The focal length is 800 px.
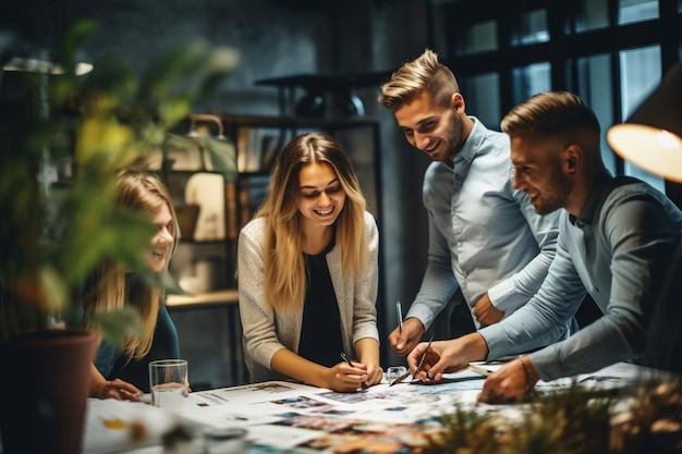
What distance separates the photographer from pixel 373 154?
5.91 meters

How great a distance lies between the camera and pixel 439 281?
3.06 metres

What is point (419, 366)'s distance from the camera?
2174mm

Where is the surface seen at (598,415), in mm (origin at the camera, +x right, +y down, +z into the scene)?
(462, 338, 1441)

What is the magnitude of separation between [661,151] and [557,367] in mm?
534

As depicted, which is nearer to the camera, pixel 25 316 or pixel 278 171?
pixel 25 316

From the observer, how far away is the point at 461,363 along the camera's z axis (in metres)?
2.21

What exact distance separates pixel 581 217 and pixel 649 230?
0.23 m

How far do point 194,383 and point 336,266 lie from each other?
3.24 meters

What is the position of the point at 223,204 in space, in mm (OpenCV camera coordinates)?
(-782, -153, 5371)

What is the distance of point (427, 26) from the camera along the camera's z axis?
5.75m

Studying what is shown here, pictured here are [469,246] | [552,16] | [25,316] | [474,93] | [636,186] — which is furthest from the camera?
[474,93]

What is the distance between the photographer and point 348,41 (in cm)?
621

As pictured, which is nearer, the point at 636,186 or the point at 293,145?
the point at 636,186

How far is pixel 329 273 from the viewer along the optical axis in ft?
8.68

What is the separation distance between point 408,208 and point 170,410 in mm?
4389

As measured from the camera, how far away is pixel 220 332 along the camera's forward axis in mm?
5742

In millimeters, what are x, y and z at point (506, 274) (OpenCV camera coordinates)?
(595, 173, 2902)

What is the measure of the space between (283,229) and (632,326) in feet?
3.77

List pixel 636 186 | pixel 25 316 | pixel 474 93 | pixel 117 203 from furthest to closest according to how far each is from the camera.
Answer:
pixel 474 93 → pixel 117 203 → pixel 636 186 → pixel 25 316

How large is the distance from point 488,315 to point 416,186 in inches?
135

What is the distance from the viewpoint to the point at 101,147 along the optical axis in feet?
3.94
